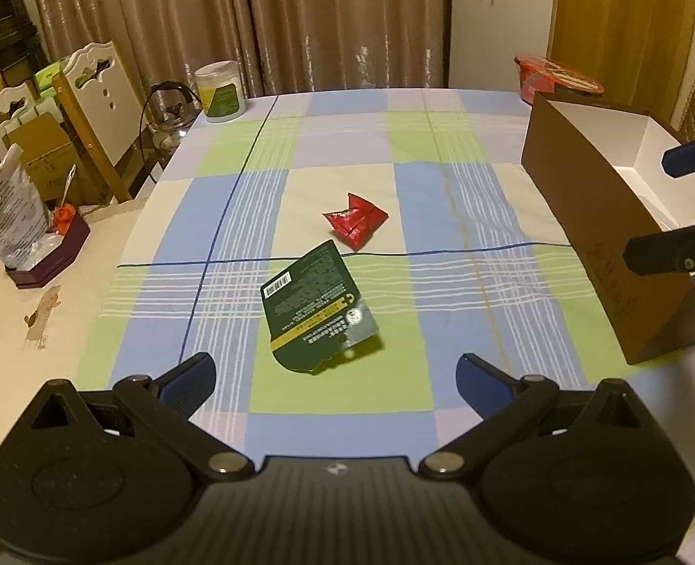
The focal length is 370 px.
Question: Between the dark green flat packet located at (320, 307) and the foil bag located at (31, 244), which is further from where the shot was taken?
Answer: The foil bag

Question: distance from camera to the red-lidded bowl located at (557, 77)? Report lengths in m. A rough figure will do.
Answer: ~0.51m

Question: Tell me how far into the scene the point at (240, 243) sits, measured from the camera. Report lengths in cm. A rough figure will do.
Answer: ~40cm

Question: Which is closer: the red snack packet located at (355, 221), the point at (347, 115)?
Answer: The red snack packet located at (355, 221)

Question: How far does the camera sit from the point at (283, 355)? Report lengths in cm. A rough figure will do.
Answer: ~30cm

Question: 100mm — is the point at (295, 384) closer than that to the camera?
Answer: No

